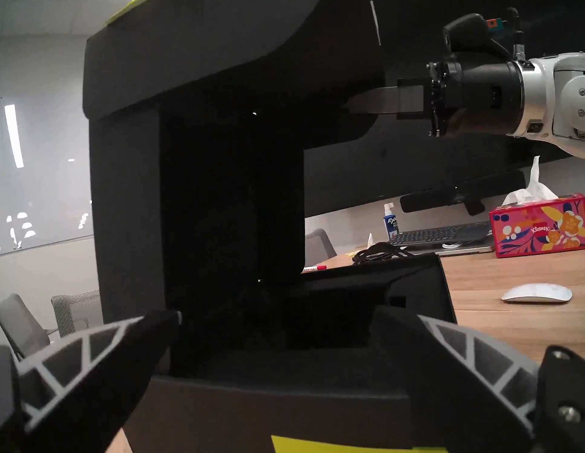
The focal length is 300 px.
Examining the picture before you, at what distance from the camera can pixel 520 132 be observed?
0.851ft

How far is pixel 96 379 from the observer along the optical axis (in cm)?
6.3

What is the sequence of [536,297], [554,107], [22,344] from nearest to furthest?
1. [554,107]
2. [536,297]
3. [22,344]

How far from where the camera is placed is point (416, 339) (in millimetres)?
87

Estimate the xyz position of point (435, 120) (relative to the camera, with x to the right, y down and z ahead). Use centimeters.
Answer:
(13.9, -10.3, 27.8)

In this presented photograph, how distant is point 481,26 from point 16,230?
2626 millimetres

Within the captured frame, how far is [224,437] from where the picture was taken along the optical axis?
0.13m

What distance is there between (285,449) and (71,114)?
285.6cm

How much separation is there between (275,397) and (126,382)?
0.07 m

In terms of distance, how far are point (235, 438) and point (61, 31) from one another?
323.9 cm

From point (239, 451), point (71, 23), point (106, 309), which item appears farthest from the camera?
point (71, 23)

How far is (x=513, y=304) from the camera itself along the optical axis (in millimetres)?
444

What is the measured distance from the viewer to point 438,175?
1.12 m

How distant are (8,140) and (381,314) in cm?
278.4

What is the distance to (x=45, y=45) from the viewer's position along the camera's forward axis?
1.97 metres

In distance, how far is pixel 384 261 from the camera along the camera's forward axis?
31.3 centimetres

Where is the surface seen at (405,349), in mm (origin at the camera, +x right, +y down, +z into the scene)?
(37, 40, 92)

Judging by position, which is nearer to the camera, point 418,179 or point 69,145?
point 418,179

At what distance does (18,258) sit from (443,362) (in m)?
2.59

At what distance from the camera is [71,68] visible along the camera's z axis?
2.12m

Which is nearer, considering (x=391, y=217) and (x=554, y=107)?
(x=554, y=107)

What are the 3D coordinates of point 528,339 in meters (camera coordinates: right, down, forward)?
(0.306, 0.143, 0.336)

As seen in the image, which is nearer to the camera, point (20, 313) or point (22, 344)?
point (22, 344)
